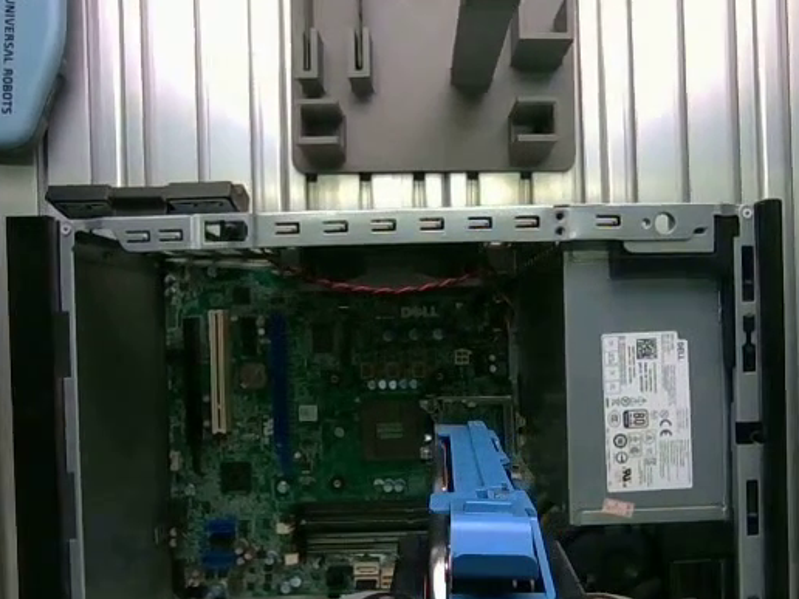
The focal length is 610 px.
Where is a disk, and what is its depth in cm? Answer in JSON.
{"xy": [477, 550], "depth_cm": 11.8}
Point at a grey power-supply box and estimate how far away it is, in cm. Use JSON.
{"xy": [648, 410], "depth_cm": 29.9}
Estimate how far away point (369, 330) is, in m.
0.438
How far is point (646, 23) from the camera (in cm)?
45.6
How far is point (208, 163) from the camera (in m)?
0.449
